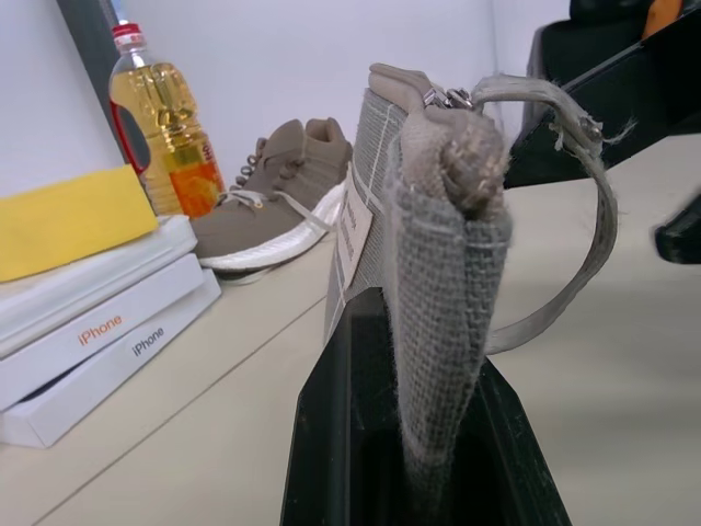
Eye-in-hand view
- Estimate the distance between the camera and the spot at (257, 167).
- Seen from the camera, the spot at (257, 167) lies at a depth of 45.5 cm.
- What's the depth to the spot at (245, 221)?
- The spot at (245, 221) has a depth from the camera of 40.6 cm.
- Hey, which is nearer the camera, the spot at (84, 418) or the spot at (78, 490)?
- When the spot at (84, 418) and the spot at (78, 490) are compared by distance to the camera, the closer is the spot at (78, 490).
